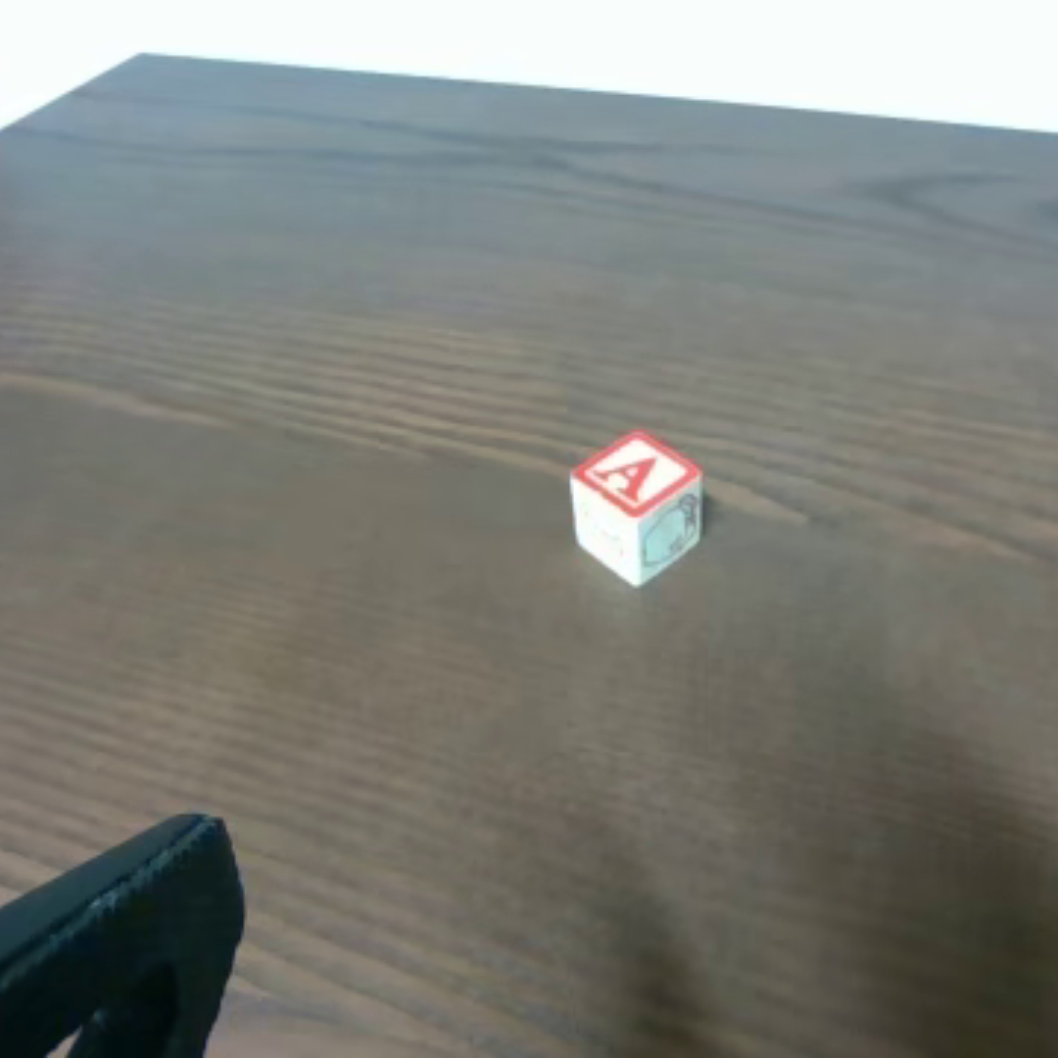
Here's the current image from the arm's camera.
the block @ (639, 480) observed depth: 0.288 m
the block @ (639, 480) span across: 0.042 m
